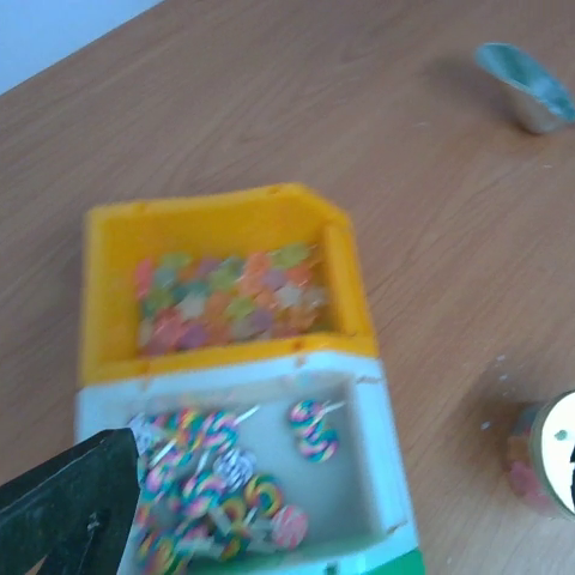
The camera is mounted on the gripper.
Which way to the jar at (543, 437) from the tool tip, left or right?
Right.
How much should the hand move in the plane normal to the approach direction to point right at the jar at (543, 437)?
4.6 in right, then 5.2 in down.
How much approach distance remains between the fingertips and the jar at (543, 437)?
5.9 in.
